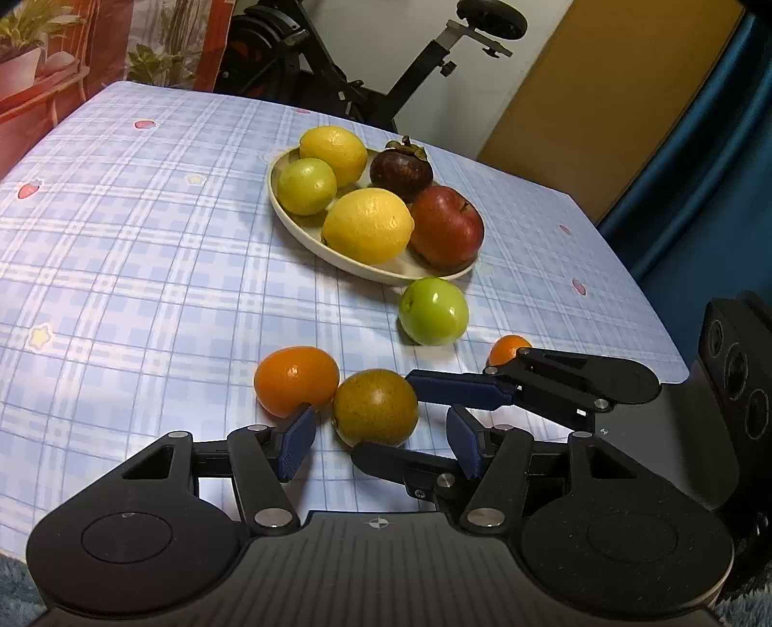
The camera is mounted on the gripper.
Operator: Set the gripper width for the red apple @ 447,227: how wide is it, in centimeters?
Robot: That'd be about 6.5cm.
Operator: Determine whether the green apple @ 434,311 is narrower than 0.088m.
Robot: Yes
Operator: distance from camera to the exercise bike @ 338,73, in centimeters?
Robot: It's about 87.7cm away.
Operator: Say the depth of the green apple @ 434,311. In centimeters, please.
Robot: Roughly 20.8cm from the viewpoint.
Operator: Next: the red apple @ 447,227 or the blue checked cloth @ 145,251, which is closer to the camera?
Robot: That's the blue checked cloth.
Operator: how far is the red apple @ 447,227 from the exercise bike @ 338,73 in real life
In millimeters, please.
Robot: Just about 959mm.
